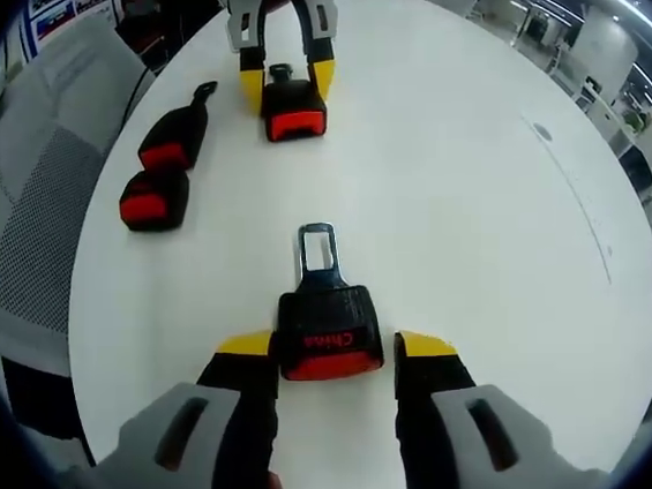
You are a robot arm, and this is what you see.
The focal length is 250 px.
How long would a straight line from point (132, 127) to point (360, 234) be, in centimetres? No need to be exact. about 32 centimetres
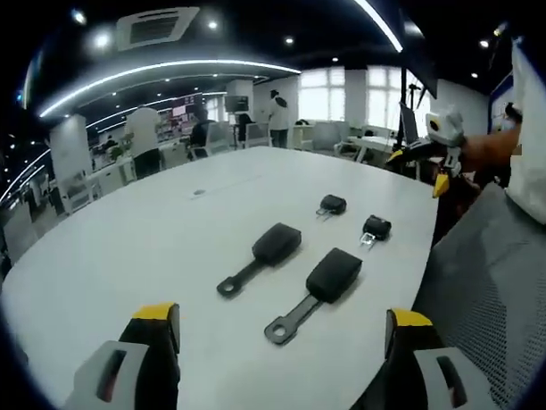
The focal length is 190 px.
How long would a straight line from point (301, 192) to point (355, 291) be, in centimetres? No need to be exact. about 33 centimetres
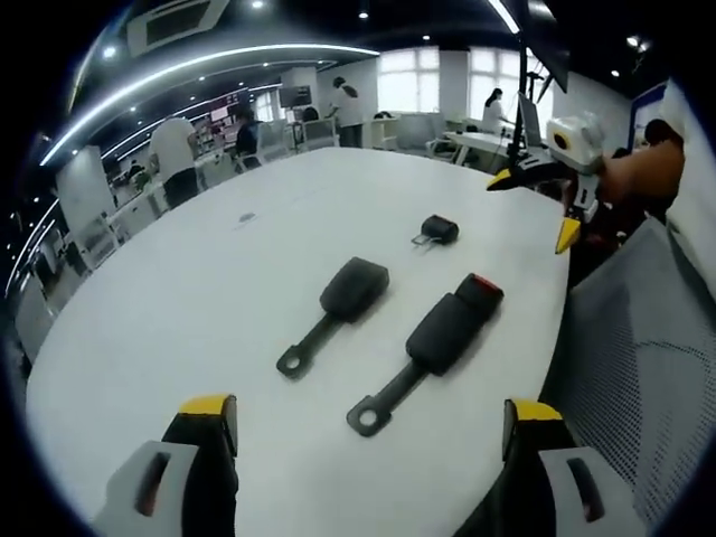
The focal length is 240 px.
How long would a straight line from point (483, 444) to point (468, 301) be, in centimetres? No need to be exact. about 14 centimetres
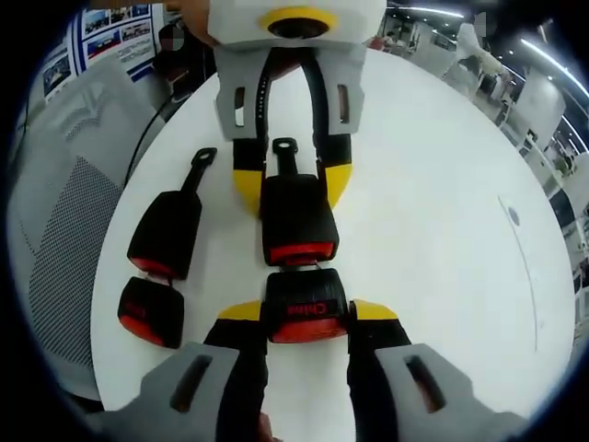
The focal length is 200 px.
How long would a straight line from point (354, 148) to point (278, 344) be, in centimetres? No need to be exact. about 22 centimetres
